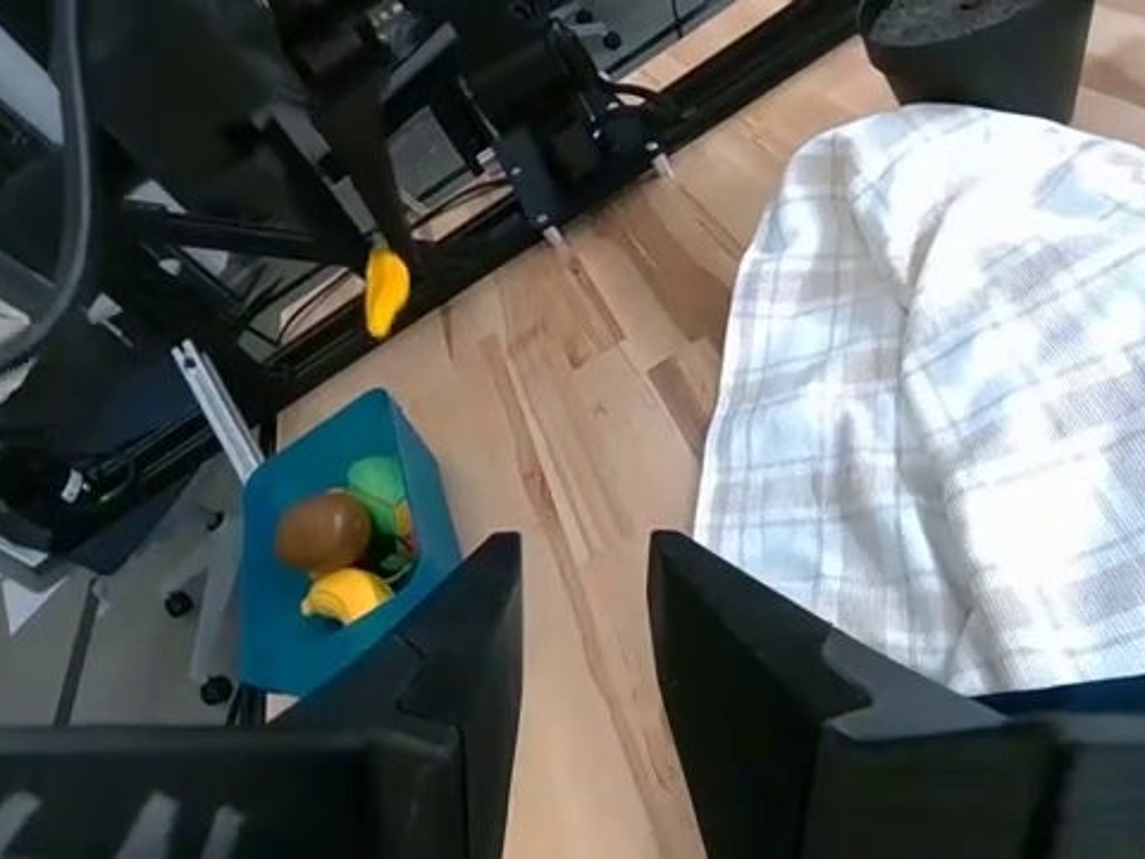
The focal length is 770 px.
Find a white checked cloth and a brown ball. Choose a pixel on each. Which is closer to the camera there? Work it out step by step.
White checked cloth: pixel (986, 468), depth ≈ 33.1 cm
Brown ball: pixel (327, 526), depth ≈ 47.8 cm
Compare the depths: 33.1 < 47.8
Closer: white checked cloth
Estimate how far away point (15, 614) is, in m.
2.634
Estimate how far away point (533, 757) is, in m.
0.381
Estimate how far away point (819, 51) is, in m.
0.635
